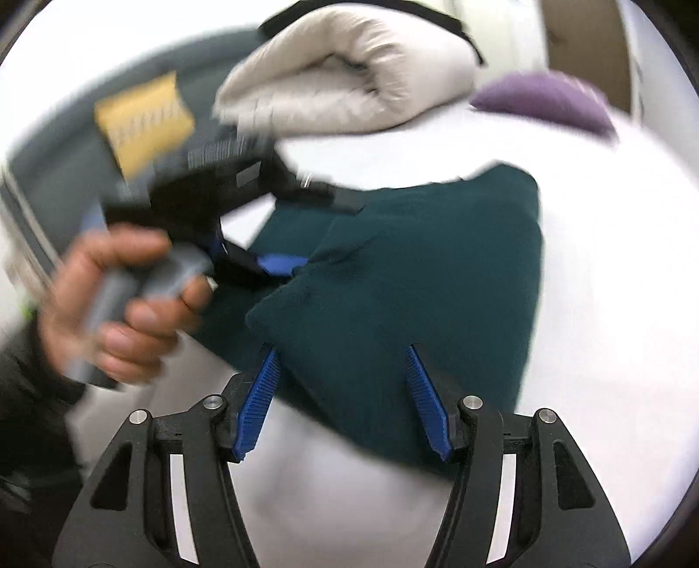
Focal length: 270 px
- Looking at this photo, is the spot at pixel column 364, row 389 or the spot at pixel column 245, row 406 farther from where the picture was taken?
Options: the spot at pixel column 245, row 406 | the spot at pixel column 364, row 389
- the spot at pixel column 364, row 389
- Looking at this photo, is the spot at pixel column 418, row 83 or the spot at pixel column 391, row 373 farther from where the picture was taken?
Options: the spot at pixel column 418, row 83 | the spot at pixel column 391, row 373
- the spot at pixel column 418, row 83
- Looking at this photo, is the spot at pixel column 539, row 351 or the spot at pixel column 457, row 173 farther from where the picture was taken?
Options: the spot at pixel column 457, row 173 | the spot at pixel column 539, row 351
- the spot at pixel column 457, row 173
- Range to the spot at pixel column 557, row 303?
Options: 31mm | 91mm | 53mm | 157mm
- 157mm
